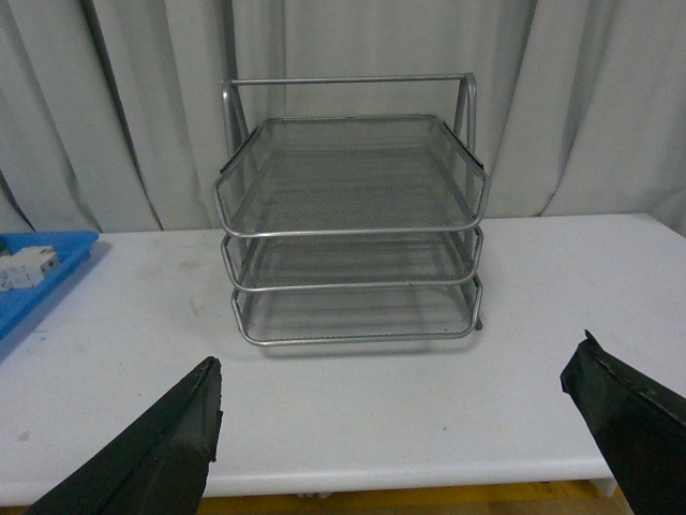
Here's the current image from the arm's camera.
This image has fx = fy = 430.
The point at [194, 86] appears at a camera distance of 59.3 centimeters.
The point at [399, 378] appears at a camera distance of 45.2 centimeters.
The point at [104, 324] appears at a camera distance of 53.7 centimeters.
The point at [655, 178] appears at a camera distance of 69.2 centimeters.
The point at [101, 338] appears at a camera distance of 51.6 centimeters.
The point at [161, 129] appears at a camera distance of 63.6 centimeters.
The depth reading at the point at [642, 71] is 58.8 centimeters.
